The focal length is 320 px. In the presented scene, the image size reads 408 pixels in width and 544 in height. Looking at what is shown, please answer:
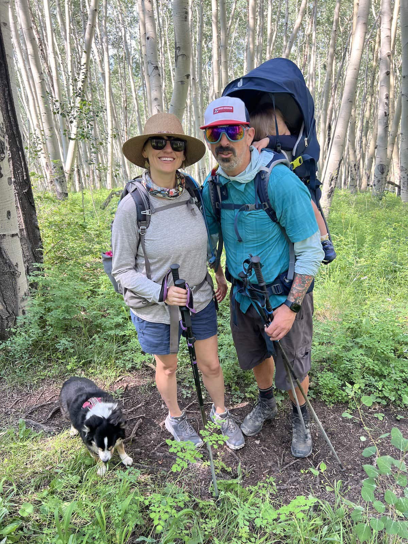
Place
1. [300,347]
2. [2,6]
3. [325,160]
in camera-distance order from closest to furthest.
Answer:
[300,347]
[2,6]
[325,160]

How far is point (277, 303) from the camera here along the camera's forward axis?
2.31 metres

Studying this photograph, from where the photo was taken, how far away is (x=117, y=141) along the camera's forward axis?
24.4m

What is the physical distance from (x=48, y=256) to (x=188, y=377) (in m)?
2.88

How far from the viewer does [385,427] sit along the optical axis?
282 cm

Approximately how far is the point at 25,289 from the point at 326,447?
143 inches

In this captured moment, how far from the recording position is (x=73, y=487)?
2.26 metres

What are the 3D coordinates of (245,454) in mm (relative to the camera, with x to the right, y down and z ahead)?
(348, 1539, 2654)

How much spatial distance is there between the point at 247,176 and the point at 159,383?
1.77 metres

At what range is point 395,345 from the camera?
3352mm

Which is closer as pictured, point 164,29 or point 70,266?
point 70,266

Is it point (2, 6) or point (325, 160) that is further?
point (325, 160)

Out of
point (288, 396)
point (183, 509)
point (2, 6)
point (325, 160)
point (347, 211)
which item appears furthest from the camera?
point (325, 160)

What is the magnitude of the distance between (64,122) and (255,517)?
14039 mm

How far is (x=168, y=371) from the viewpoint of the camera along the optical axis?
254cm

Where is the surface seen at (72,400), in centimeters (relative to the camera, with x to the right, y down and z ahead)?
(-114, 111, 272)

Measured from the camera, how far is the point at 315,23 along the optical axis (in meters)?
16.5

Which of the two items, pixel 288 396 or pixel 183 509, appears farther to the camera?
pixel 288 396

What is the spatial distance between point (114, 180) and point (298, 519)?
22.8m

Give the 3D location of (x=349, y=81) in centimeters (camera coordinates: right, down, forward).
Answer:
(316, -416, 687)

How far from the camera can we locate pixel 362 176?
928 inches

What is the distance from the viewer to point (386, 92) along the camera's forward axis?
30.7 feet

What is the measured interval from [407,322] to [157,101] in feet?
14.7
